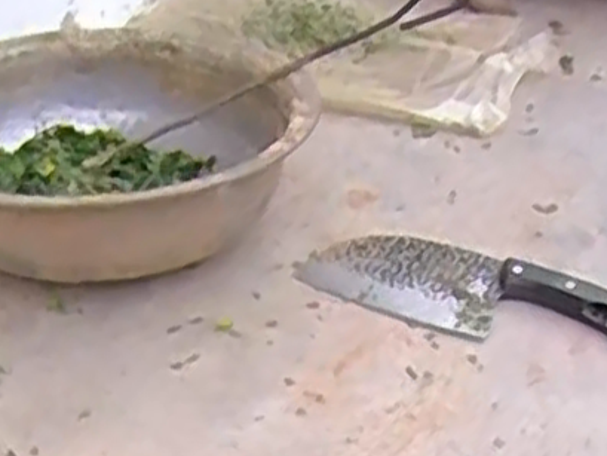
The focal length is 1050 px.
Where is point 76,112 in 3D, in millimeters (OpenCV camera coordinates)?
(-203, -103, 930)

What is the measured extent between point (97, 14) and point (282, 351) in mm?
513

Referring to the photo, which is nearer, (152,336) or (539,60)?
(152,336)

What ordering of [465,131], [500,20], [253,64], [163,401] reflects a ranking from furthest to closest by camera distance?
[500,20], [465,131], [253,64], [163,401]

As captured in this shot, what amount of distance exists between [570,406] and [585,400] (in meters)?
0.012

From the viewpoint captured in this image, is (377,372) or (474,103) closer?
(377,372)

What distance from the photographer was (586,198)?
34.33 inches

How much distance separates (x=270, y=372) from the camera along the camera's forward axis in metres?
0.708

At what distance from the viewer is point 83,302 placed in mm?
769

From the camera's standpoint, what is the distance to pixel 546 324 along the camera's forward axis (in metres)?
0.748

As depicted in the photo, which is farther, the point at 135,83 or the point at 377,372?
the point at 135,83

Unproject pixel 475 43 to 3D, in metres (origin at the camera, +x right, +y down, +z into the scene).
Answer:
(0.174, -0.187, 1.078)

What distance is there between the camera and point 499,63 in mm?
1034

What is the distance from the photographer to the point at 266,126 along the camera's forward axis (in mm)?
856

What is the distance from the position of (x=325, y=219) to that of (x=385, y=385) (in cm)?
20.6

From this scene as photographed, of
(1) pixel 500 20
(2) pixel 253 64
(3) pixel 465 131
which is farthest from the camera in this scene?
(1) pixel 500 20

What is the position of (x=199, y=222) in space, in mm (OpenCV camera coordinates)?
(-71, -4, 720)

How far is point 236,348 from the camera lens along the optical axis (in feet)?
2.384

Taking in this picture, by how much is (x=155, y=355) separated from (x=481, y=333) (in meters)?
0.227

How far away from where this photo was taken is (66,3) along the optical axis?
40.08 inches

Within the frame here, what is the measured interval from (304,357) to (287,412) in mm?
52

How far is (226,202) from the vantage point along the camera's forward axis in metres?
0.729

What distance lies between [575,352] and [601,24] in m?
0.526
